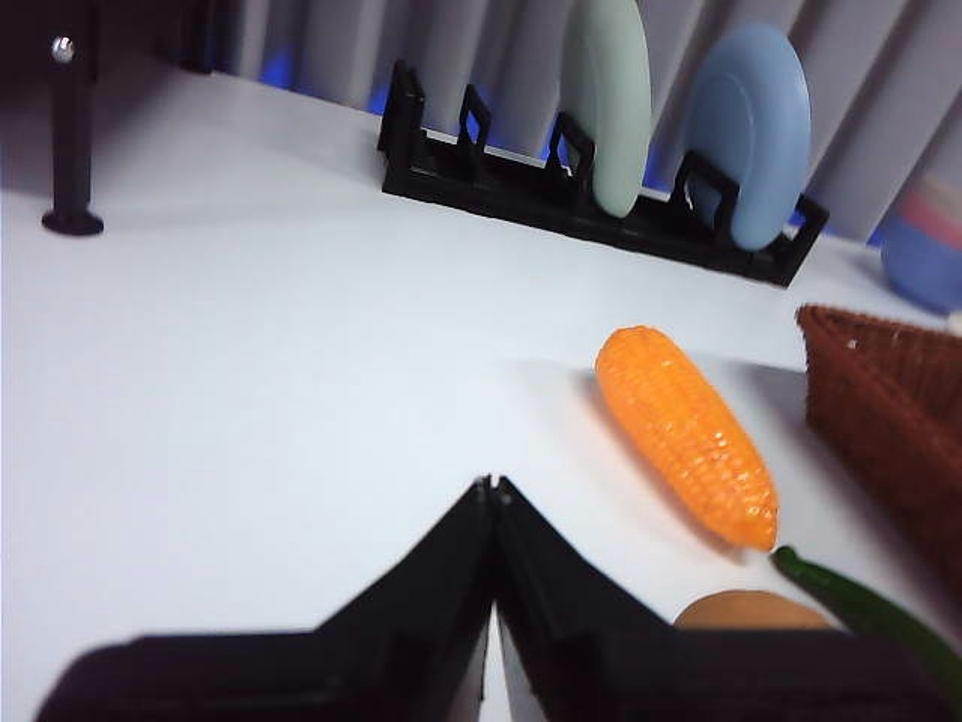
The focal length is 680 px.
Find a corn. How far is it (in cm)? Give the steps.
Position in the image: (656, 391)
Edges: (610, 338), (774, 541)
Size in pixels = √((774 - 610)² + (541 - 338)²) = 261 px
True size ≈ 12.7 cm
Distance from the camera = focal length · true size / size in pixels = 680 · 12.7 / 261 = 33.1 cm
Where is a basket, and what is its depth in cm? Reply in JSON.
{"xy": [883, 376], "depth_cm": 36.2}
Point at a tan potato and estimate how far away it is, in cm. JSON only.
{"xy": [740, 608], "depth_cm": 21.5}
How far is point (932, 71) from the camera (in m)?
0.787
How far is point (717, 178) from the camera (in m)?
0.628
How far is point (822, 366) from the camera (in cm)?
40.9
